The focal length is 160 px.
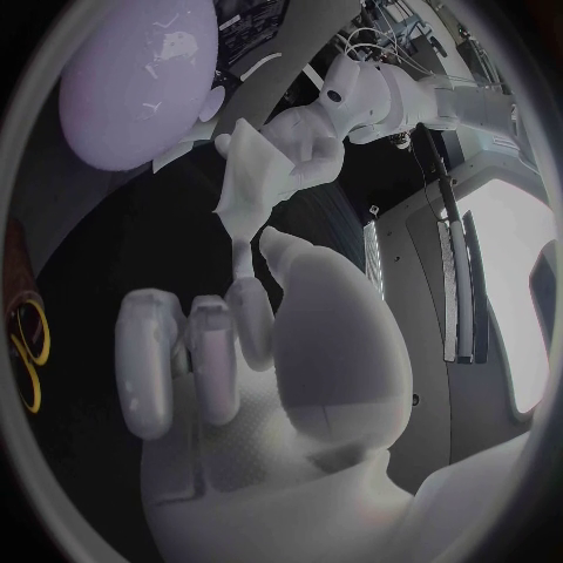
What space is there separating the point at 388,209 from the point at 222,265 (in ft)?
9.526

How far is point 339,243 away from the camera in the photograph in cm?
154.9

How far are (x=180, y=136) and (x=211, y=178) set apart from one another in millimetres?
721

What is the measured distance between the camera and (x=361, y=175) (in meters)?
2.133

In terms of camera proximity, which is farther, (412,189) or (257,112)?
(412,189)

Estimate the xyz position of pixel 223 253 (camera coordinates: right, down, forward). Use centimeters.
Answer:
(-24.0, -9.7, 67.7)

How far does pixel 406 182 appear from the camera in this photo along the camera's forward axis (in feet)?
6.202

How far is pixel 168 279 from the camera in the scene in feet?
1.630

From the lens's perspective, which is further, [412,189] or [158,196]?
[412,189]

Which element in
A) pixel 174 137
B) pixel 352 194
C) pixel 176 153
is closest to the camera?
pixel 174 137

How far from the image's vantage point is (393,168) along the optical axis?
6.114 ft

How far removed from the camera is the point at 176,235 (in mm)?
549

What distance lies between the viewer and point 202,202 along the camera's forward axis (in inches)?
25.95

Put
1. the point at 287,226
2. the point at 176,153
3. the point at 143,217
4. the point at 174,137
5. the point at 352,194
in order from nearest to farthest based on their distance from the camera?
the point at 174,137, the point at 176,153, the point at 143,217, the point at 287,226, the point at 352,194

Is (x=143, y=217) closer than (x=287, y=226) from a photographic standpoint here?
Yes

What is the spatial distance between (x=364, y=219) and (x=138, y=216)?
3.088 meters

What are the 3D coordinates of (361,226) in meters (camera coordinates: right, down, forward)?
(1.473, -0.755, 2.465)

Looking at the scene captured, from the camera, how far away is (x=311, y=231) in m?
1.219

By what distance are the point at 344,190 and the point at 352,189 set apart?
152 mm

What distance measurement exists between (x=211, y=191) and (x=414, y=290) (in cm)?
201.5

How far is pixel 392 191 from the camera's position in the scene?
2.091m

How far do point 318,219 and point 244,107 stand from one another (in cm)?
108.6

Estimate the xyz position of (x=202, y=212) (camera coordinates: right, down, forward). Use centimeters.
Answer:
(-34.3, -25.0, 65.0)
